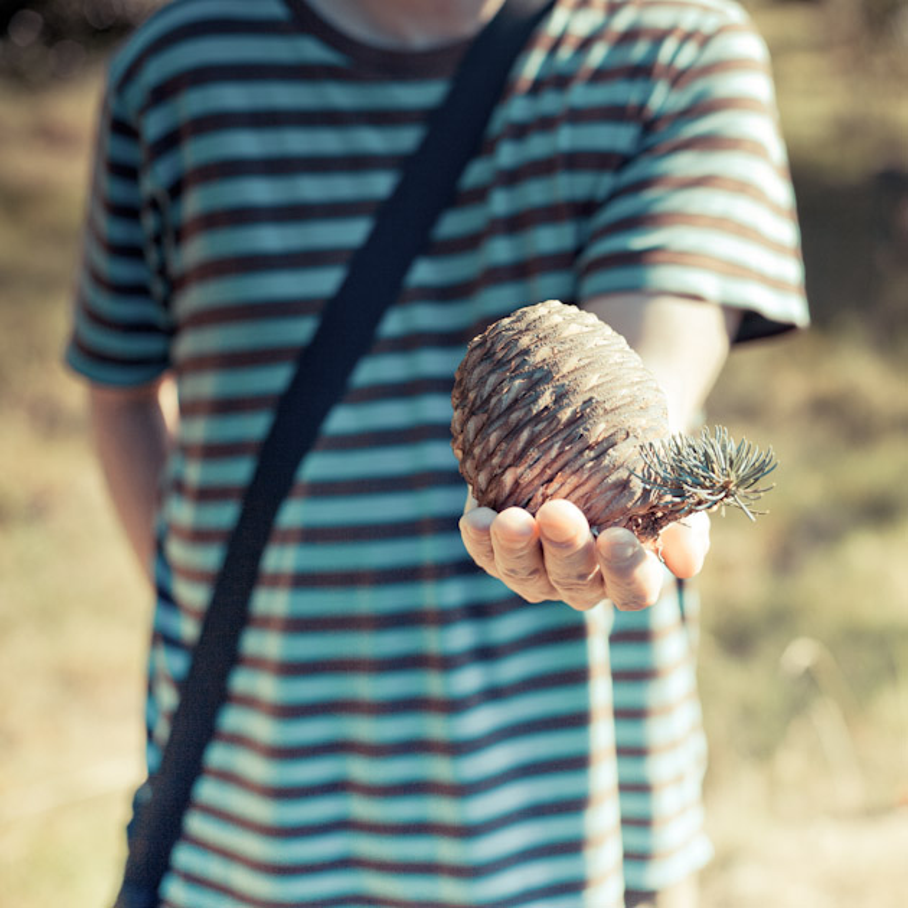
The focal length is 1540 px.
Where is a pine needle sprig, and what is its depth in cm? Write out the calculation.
Position in the image: (706, 472)
Edges: (634, 474), (771, 472)
Apparent span = sqrt((771 - 634)^2 + (474 - 472)^2) = 137 px
True span ≈ 6.0 cm
Depth = focal length * true span / apparent span = 1540 * 6.0 / 137 = 67.4 cm
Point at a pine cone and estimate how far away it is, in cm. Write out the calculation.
Position in the image: (584, 427)
Edges: (457, 369), (751, 513)
Apparent span = sqrt((751 - 457)^2 + (513 - 369)^2) = 327 px
True span ≈ 14.6 cm
Depth = focal length * true span / apparent span = 1540 * 14.6 / 327 = 68.8 cm
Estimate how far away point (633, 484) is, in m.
0.679
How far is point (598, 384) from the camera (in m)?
0.687
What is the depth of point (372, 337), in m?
0.824
